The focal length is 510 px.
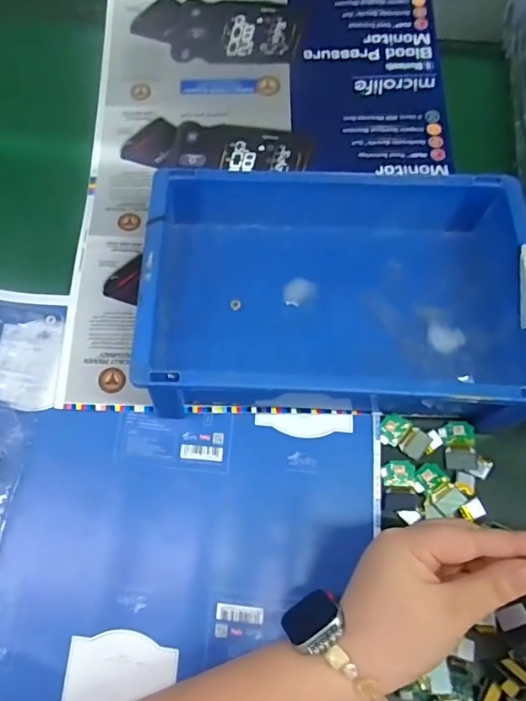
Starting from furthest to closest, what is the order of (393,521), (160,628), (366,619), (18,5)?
1. (18,5)
2. (393,521)
3. (160,628)
4. (366,619)

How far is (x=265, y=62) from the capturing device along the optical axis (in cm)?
61.5

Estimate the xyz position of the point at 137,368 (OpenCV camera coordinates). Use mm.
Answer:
(-92, 15, 356)

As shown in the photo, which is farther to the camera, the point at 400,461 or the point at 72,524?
the point at 400,461

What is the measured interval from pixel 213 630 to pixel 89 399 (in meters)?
0.204

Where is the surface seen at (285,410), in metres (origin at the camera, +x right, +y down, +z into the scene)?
(0.017, 0.052, 0.418)

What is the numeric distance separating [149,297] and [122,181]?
8.34 inches

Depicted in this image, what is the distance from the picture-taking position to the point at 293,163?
0.562 metres

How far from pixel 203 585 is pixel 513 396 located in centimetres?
25.8

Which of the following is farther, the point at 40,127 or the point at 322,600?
the point at 40,127

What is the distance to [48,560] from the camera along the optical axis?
0.350 m

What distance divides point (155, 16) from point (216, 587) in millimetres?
638

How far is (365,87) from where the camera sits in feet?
2.015

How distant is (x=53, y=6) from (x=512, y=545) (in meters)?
0.906

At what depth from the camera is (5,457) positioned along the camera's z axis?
0.376 meters

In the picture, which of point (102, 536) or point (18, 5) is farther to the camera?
point (18, 5)

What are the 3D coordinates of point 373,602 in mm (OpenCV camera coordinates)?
(62, 146, 290)

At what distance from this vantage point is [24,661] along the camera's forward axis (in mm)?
322

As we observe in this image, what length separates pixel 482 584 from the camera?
289mm

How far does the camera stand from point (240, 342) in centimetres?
43.6

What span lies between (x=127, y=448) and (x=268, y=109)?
1.345 feet

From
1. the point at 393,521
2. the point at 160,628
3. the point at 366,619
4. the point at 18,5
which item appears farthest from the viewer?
the point at 18,5

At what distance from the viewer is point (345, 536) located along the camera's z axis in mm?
387
